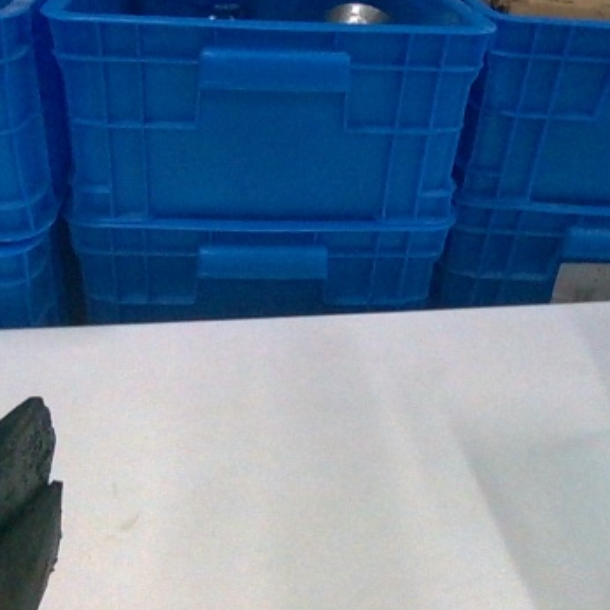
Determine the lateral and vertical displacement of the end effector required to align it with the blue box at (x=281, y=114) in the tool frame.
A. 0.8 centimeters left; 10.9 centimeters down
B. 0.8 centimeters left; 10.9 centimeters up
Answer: A.
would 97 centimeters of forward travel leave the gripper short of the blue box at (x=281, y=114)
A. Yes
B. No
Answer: B.
